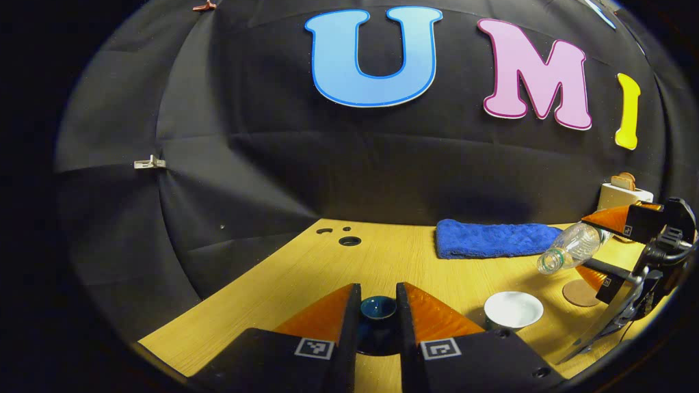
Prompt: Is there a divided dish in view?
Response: No.

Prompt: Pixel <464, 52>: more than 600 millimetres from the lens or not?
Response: No.

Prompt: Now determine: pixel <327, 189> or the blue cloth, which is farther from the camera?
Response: pixel <327, 189>

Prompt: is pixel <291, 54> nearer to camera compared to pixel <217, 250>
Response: Yes.

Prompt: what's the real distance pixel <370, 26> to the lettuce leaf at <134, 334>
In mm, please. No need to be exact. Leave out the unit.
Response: No lettuce leaf in this image.

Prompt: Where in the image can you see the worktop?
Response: <319, 270>

